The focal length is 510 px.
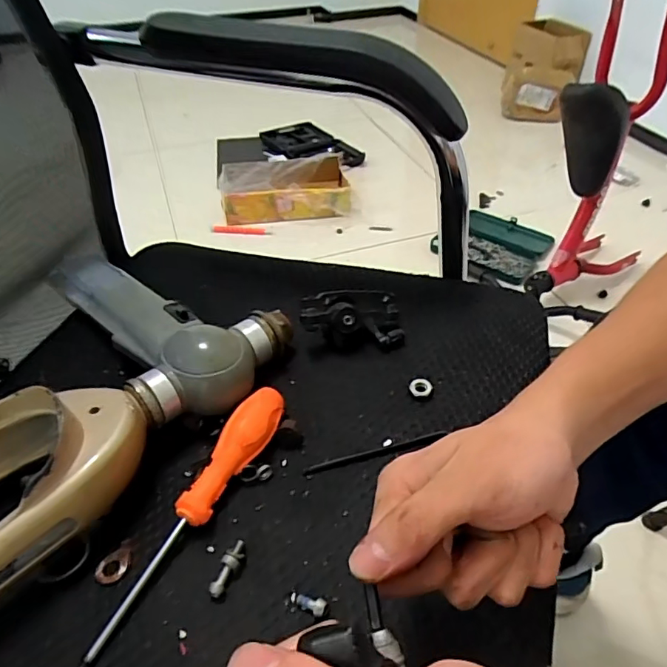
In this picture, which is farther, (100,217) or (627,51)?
(627,51)

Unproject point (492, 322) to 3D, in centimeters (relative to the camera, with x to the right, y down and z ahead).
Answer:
(14.0, -1.0, 45.2)

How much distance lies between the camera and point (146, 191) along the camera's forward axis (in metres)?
1.355

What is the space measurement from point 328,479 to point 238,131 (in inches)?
61.54

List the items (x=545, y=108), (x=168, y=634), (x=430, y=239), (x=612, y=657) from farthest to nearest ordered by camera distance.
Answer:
(x=545, y=108), (x=430, y=239), (x=612, y=657), (x=168, y=634)

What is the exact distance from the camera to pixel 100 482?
308 mm

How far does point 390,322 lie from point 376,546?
25.2 cm

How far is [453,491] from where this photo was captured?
205 mm

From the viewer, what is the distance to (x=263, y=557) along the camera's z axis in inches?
12.40

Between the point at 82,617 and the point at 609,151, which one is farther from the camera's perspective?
the point at 609,151

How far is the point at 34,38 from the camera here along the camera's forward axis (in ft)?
1.431

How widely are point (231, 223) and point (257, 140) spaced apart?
1.674 ft

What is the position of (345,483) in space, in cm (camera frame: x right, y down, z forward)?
(0.8, 10.1, 34.6)

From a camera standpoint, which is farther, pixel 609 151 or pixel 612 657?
pixel 609 151

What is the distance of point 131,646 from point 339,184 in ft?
4.582

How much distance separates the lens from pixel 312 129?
67.82 inches

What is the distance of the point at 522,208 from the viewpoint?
4.716ft

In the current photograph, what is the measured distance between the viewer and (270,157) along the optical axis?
1585 millimetres

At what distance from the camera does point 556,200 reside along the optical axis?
1.447 m

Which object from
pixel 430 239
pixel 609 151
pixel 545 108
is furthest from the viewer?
pixel 545 108

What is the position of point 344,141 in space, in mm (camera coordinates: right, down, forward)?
(37, -622, 1660)

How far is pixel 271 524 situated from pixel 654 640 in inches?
25.79

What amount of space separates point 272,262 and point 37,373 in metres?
0.243
